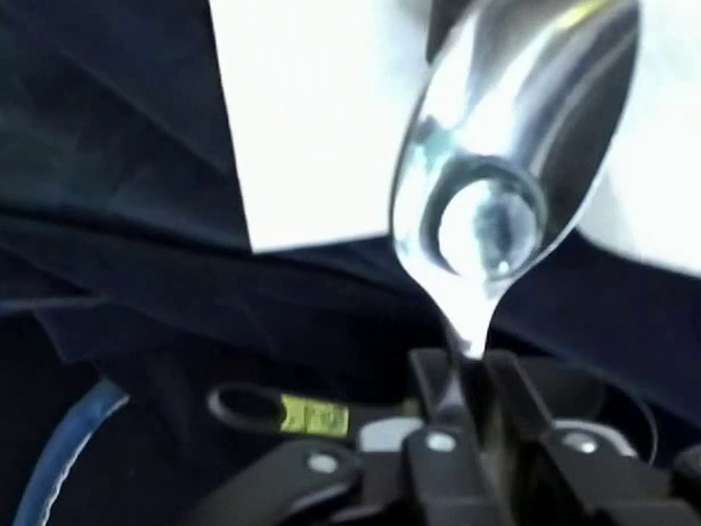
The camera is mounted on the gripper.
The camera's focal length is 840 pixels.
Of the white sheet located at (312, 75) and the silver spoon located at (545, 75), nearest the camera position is the silver spoon.
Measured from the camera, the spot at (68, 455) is 38.8 centimetres away.
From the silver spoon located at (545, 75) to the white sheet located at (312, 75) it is 13.2 centimetres.
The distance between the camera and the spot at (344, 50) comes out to 25.8 centimetres.
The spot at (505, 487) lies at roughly 13.9 centimetres from the camera.
